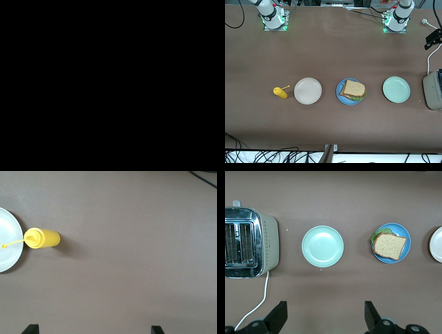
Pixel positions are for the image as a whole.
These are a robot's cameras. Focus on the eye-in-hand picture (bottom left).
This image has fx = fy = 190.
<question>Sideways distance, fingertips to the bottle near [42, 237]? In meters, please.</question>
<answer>left 0.141</answer>
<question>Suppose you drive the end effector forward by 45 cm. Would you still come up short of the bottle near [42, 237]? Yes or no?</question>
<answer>No</answer>
